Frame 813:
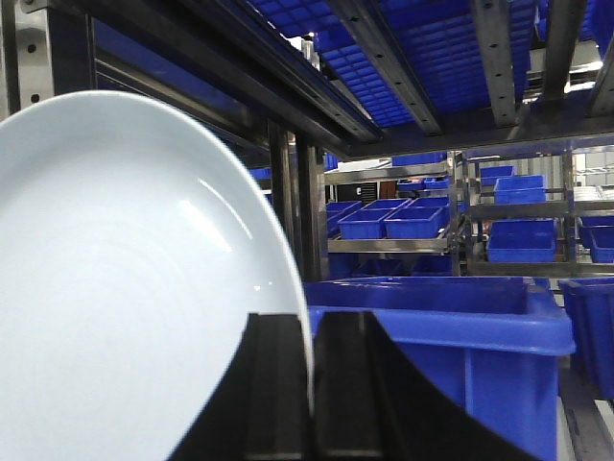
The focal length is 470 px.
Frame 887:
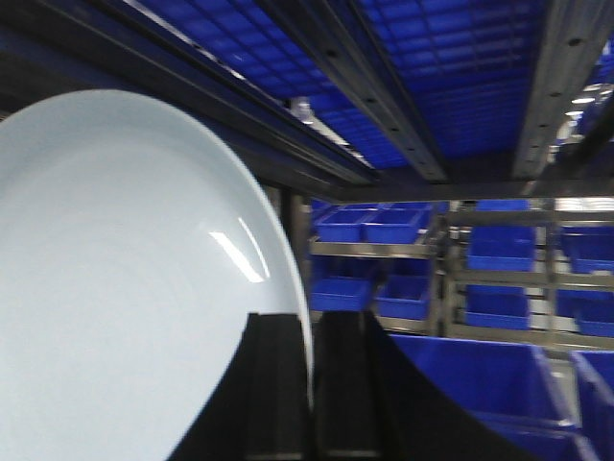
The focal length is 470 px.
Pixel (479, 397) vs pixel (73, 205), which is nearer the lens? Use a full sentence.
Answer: Looking at pixel (479, 397) and pixel (73, 205), the camera sits closer to pixel (73, 205).
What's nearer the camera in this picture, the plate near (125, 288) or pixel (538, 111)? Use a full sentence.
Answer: Weighing the plate near (125, 288) against pixel (538, 111) for camera distance, the nearer is the plate near (125, 288).
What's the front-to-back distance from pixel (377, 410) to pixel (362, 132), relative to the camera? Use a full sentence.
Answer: The additional distance from the camera to pixel (362, 132), beyond pixel (377, 410), is 667 millimetres.
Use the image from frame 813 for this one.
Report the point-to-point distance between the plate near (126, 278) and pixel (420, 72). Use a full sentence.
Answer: Between the plate near (126, 278) and pixel (420, 72), the distance is 756 millimetres.
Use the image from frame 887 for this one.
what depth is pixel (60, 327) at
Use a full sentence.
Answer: The estimated depth of pixel (60, 327) from the camera is 183 millimetres.
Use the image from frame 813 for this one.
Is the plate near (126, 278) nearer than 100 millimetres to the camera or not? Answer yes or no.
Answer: no
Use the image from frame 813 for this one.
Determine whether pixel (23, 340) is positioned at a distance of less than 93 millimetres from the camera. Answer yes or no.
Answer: no
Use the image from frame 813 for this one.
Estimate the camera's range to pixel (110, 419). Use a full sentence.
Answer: From where the picture was taken, pixel (110, 419) is about 169 millimetres away.
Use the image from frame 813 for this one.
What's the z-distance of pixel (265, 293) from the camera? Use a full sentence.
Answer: The photo places pixel (265, 293) at a depth of 155 millimetres.
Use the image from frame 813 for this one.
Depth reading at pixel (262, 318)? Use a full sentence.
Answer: Pixel (262, 318) is at a depth of 111 millimetres.
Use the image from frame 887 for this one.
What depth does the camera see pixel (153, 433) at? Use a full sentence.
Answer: The scene depth at pixel (153, 433) is 186 millimetres.
